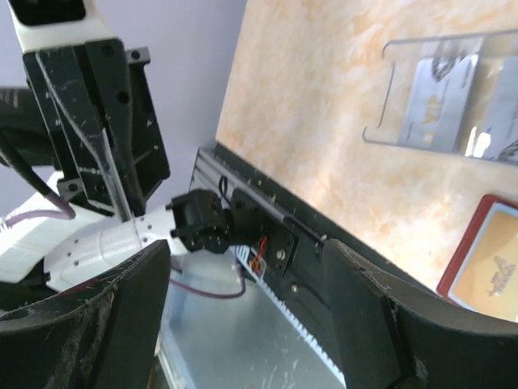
If arms enter from the left and right edges of the photo and the nearer arm always does the grasp, should the right arm take the gold card near 516,254?
Answer: yes
Seen from the wrist camera, if a straight sideways move brings the gripper against the gold card near 516,254, which side of the gold card near 516,254, right or left, stays untouched?
Answer: right
